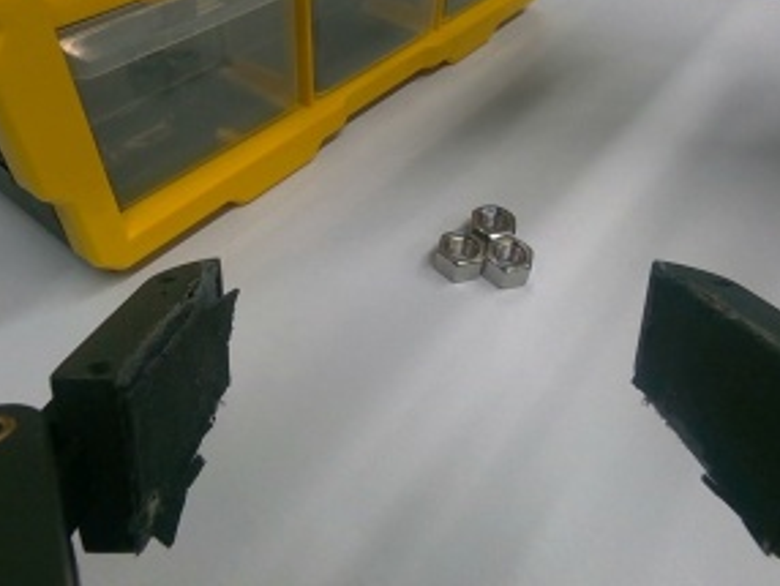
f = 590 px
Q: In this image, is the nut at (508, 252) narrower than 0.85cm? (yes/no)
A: no
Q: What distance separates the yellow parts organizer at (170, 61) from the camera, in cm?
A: about 23.3cm
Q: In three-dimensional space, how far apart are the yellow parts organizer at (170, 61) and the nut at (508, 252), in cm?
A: about 16.2cm
